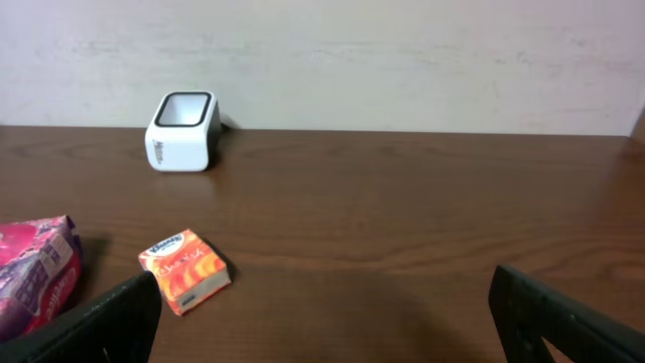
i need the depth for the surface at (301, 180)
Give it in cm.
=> 46.0
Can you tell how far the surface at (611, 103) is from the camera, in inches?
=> 22.1
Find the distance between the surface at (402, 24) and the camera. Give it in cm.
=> 51.3
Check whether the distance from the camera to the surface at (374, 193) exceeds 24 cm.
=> yes
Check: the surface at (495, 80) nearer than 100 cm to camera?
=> yes
